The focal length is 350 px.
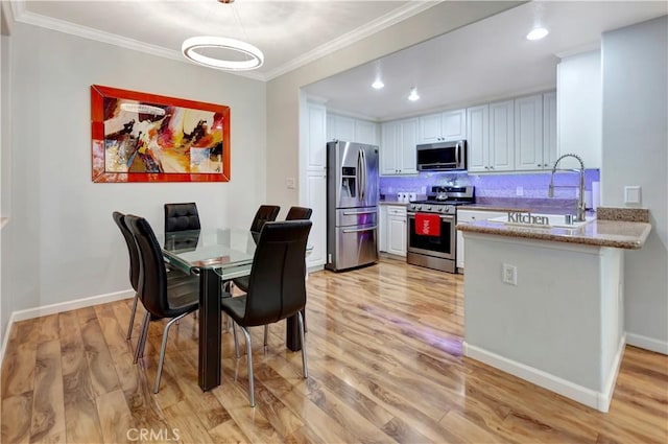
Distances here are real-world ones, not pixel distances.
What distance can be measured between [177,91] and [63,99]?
1.02 metres

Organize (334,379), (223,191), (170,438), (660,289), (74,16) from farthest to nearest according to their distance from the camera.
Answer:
(223,191) > (74,16) > (660,289) > (334,379) > (170,438)

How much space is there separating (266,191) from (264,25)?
1998 millimetres

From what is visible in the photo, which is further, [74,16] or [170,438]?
[74,16]

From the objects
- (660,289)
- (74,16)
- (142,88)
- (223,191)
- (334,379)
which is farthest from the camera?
(223,191)

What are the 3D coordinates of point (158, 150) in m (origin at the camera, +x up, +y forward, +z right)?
(0.74, 3.62, -1.83)

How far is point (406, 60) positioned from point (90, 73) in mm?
2955

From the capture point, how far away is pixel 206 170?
3953 mm

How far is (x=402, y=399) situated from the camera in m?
1.88

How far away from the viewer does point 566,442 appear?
5.14ft

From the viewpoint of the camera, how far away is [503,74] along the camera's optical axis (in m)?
3.77

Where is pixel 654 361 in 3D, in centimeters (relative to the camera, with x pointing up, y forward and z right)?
(-93, 232, 214)

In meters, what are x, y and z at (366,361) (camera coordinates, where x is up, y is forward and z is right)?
(-0.92, 2.30, 0.22)

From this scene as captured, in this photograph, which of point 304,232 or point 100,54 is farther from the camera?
point 100,54

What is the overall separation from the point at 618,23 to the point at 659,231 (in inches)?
60.2

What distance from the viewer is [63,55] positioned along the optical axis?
10.1ft

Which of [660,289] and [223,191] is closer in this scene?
[660,289]

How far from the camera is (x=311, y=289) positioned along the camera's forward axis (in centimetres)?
392

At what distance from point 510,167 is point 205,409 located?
14.3 ft

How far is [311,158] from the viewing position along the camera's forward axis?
4578mm

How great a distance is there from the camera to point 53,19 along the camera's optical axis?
2980 mm

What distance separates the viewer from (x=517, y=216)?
236 cm

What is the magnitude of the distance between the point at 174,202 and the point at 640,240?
3.83 meters
